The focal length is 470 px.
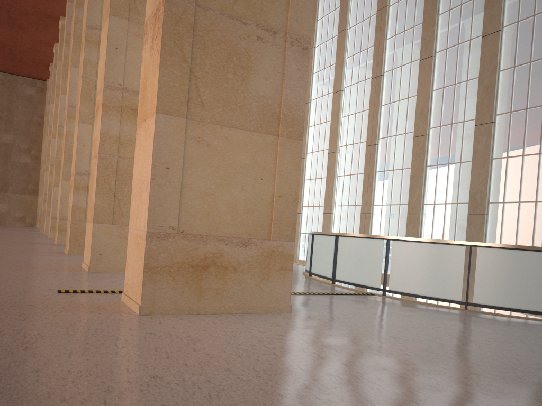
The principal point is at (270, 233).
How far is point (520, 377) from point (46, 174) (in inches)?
1752

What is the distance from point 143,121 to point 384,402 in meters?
6.69

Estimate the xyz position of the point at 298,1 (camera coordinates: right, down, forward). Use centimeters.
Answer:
(54, -464, 936)

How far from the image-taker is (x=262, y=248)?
920 centimetres

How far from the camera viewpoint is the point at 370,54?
24.7m

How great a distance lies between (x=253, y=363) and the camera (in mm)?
5675

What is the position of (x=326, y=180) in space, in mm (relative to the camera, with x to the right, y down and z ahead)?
(3240, -3118, 27178)

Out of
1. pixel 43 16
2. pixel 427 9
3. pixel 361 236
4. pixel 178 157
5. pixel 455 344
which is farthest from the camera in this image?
pixel 43 16

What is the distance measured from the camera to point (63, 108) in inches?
1235

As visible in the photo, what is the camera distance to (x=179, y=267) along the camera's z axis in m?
8.42

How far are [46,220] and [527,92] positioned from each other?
34034 millimetres

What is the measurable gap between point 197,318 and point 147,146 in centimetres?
320

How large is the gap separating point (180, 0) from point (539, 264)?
990 cm

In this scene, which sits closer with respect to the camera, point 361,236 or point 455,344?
point 455,344

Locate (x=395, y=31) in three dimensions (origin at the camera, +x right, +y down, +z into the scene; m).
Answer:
(6.13, -9.98, 23.14)

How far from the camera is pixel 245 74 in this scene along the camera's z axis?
8.91 m

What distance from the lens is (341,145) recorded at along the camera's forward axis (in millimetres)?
26384

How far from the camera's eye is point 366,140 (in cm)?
2453

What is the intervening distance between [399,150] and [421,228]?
13.4 feet

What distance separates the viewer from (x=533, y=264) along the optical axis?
37.3 ft

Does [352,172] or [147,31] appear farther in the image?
[352,172]

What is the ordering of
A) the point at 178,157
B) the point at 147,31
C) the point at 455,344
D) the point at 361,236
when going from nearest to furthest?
the point at 455,344, the point at 178,157, the point at 147,31, the point at 361,236

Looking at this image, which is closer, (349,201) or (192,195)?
(192,195)
